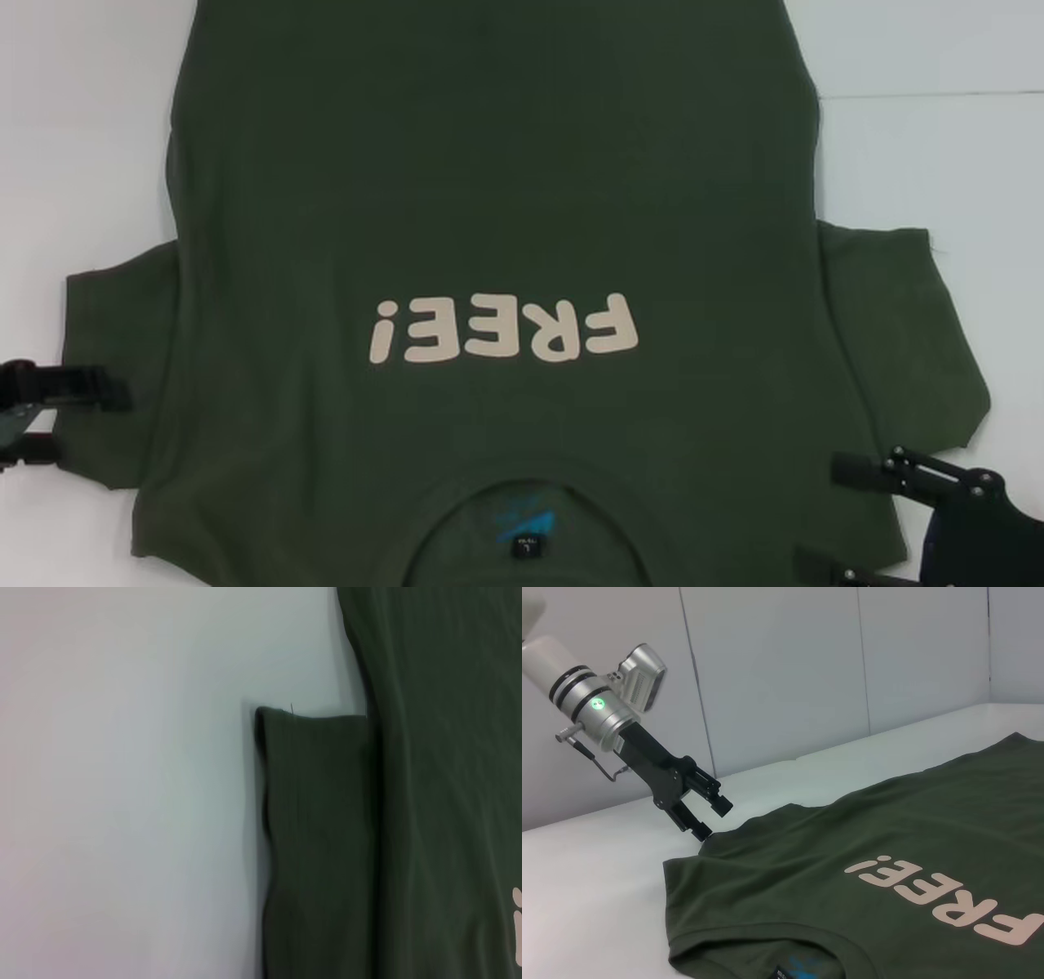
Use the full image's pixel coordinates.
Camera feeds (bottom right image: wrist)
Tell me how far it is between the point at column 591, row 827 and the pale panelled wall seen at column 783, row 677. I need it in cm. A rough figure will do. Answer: 47
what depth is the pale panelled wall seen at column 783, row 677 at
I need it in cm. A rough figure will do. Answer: 100
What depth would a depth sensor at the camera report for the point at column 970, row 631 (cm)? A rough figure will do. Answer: 122
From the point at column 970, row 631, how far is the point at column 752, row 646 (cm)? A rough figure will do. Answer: 59
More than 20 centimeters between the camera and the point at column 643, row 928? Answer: Yes
